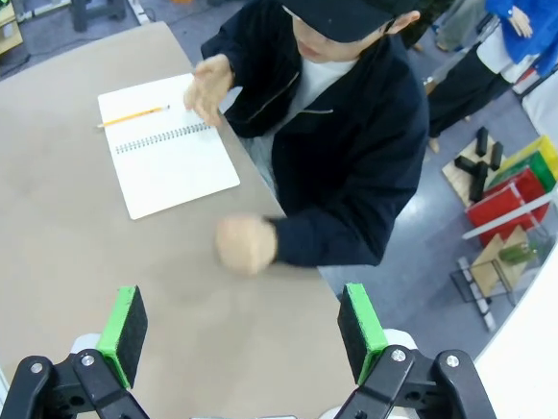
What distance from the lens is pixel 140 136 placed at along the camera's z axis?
62.0 centimetres

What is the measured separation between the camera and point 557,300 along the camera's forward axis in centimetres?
81.9

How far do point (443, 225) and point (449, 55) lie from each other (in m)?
1.65

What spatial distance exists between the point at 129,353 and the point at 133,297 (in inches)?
0.89

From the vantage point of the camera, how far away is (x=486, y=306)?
1.76 meters

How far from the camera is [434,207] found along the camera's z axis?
193.7cm

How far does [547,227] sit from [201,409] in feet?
9.60

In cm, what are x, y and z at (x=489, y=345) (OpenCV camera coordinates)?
(51.0, 32.7, 69.5)

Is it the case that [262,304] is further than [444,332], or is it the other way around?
[444,332]

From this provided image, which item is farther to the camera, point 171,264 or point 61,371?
point 171,264

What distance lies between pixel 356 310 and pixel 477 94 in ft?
5.91

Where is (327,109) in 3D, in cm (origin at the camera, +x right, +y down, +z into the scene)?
(9.0, -18.4, 62.2)

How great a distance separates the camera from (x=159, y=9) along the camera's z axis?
184.3 centimetres

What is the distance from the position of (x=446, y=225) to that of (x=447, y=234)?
0.195 feet

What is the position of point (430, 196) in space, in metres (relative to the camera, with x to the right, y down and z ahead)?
(0.904, -0.078, 1.954)

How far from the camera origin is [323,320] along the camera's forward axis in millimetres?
601

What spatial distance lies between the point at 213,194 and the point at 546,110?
3.47 metres

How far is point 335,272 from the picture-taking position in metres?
1.62

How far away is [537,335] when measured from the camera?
2.447 ft

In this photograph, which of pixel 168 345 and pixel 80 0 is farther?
pixel 80 0

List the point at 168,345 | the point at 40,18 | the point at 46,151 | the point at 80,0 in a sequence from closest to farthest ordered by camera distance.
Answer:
the point at 168,345 < the point at 46,151 < the point at 80,0 < the point at 40,18

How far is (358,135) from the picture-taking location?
2.005 ft

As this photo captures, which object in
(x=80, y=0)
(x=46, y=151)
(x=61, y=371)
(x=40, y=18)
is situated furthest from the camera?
(x=40, y=18)
